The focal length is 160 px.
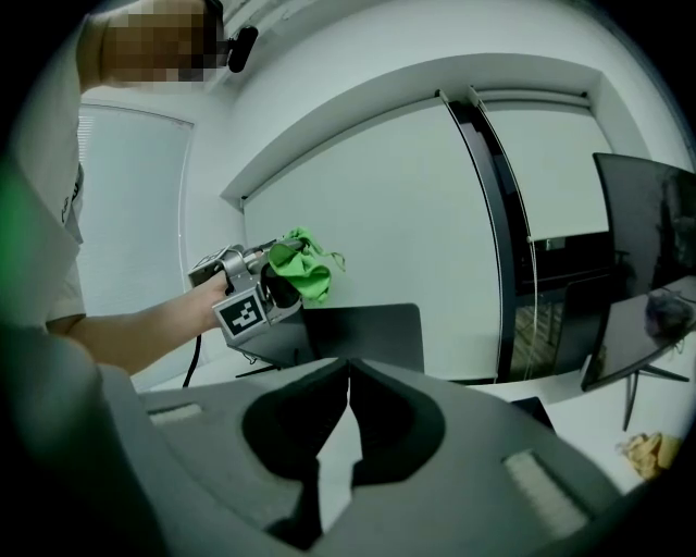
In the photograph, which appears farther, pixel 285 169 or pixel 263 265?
pixel 285 169

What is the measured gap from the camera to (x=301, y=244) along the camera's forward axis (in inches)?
10.51

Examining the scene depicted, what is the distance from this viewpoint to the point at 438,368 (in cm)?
54.6

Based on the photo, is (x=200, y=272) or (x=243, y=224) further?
(x=243, y=224)

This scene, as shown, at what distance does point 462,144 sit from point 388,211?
0.38 m

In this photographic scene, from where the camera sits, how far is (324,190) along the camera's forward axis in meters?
0.68

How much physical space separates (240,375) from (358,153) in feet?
3.54

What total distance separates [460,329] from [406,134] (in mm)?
752

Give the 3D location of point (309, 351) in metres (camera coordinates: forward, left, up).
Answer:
(0.385, 0.100, -0.187)

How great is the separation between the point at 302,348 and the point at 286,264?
257 mm

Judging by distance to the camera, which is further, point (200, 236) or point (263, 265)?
point (200, 236)

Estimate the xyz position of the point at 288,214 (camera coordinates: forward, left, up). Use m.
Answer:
(0.788, 0.312, 0.320)

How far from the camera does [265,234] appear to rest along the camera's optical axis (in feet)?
2.91

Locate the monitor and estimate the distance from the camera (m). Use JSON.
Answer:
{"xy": [364, 338], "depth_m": 0.445}

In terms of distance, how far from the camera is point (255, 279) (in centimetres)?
18.8

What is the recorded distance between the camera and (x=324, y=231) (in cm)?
70.1

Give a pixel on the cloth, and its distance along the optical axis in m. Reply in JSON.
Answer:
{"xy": [307, 269], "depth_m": 0.246}

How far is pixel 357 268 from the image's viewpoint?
0.65 m

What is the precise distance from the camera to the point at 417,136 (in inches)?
18.90
